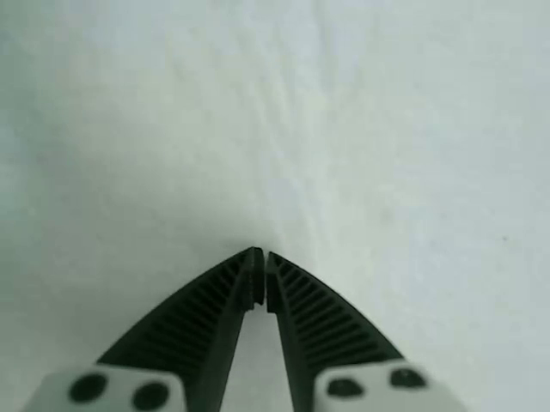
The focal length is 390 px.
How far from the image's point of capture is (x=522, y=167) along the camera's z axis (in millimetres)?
116

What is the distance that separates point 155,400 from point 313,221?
0.064 meters

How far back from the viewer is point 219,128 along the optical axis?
0.366 ft

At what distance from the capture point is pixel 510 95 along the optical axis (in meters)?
0.112

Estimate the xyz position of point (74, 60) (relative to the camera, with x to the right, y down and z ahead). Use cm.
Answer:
(-5.8, -4.0, 10.8)

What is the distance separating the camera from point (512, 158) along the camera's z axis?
11.5cm

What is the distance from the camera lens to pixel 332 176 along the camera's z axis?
115 mm

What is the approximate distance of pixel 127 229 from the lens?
4.56 inches

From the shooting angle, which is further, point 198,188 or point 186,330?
point 198,188

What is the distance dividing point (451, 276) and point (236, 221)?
6.9cm

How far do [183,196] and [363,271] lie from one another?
59mm

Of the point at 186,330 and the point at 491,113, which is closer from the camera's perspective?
the point at 186,330

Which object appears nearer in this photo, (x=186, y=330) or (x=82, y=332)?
(x=186, y=330)

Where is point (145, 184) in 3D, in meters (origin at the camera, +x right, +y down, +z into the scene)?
(-0.040, -0.007, 0.114)

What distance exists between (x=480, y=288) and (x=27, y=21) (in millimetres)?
153

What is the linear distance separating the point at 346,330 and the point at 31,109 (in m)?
0.105

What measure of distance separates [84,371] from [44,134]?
2.79 inches

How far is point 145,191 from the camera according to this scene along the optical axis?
0.114 meters

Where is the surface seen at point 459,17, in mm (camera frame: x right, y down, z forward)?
(49, -53, 108)

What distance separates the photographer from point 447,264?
0.120 meters

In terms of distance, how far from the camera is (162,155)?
113 mm
